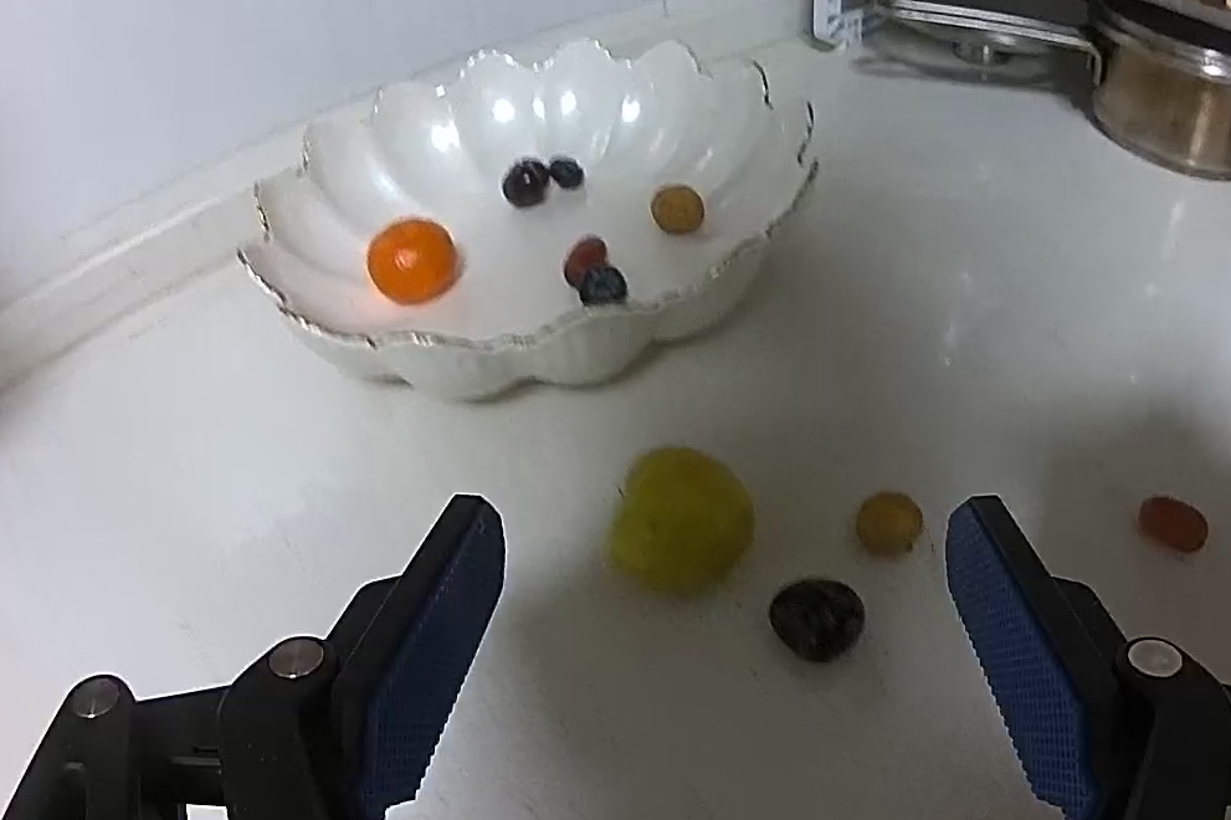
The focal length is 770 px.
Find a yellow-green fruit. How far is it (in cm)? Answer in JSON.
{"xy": [681, 531], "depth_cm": 22.0}
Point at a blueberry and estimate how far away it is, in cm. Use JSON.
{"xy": [605, 285], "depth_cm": 34.0}
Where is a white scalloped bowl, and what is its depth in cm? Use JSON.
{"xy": [646, 122], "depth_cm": 44.0}
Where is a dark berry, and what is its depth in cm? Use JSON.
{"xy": [819, 615], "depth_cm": 21.3}
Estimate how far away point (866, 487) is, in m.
0.27
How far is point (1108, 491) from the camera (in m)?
0.26
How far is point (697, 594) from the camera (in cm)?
24.2
